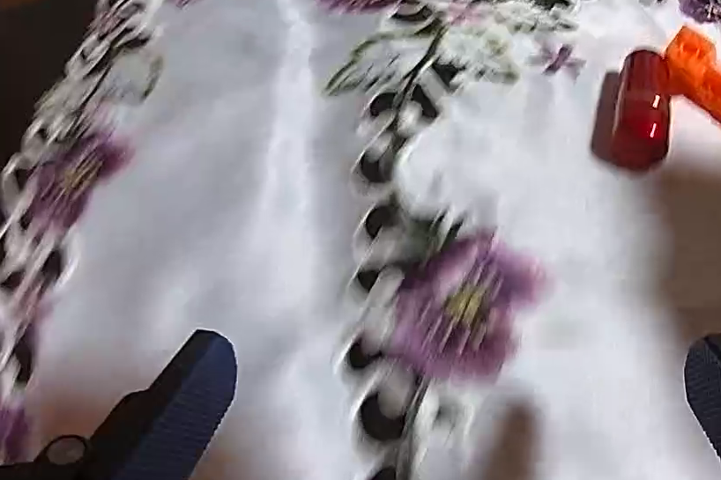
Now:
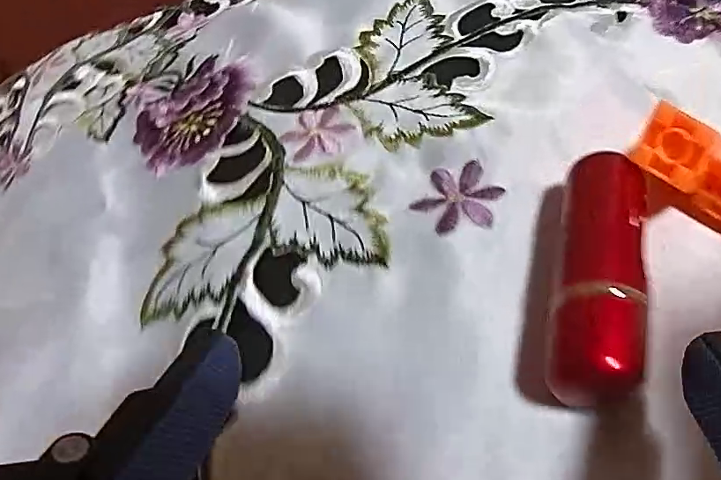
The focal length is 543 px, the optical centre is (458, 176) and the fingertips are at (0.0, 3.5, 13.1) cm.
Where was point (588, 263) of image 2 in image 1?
[639, 90]
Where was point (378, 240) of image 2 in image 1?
[509, 69]
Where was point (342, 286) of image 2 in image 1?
[486, 87]
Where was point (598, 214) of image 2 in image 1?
[644, 76]
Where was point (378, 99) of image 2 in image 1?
[504, 5]
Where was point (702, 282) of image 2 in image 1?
[697, 134]
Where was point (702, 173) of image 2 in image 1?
[702, 72]
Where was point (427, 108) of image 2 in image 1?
[537, 16]
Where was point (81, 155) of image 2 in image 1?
out of view
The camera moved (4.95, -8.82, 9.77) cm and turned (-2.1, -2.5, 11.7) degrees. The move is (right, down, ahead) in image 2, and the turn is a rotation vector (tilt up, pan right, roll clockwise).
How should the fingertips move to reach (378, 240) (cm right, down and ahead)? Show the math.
Match in image 1: (509, 69)
Lens distortion: small
Without the rotation = (509, 69) rotated by (2.1, 2.5, -11.7) degrees = (508, 37)
Disparity in y = 37 - 240 = -203 px
Pixels from centre = 37 - 176 = -139 px
Depth = (focal length × move down - pixels from centre × move ahead) / disparity = (543 × (-8.82) - (-139) × 9.77) / (-203) = (-4789.26 - (-1358.03)) / (-203) = -3431.23 / (-203) = 16.9 cm
Right of the camera = (x - centre x) × depth / focal length = (378 - 458) × 16.9 / 543 = -2.5 cm
Down from the camera = (y - centre y) × depth / focal length = (240 - 176) × 16.9 / 543 = 2.0 cm
Offset = (right, down, depth) - fingertips = (-2.5, 2.0, 16.9) - (0.0, 3.5, 13.1) = (-2.5, -1.5, 3.8) cm
If I closed now, would that point be between the fingertips? no
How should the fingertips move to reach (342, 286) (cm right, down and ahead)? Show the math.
Match in image 1: (486, 87)
Lens distortion: small
Without the rotation = (486, 87) rotated by (2.1, 2.5, -11.7) degrees = (489, 60)
Disparity in y = 60 - 286 = -226 px
Pixels from centre = 60 - 176 = -116 px
Depth = (focal length × move down - pixels from centre × move ahead) / disparity = (543 × (-8.82) - (-116) × 9.77) / (-226) = (-4789.26 - (-1133.32)) / (-226) = -3655.94 / (-226) = 16.2 cm
Right of the camera ≈ -3.6 cm
Down from the camera ≈ 3.4 cm
Offset = (right, down, depth) - fingertips = (-3.6, 3.4, 16.2) - (0.0, 3.5, 13.1) = (-3.6, -0.1, 3.1) cm
If I closed now, would that point be between the fingertips? no
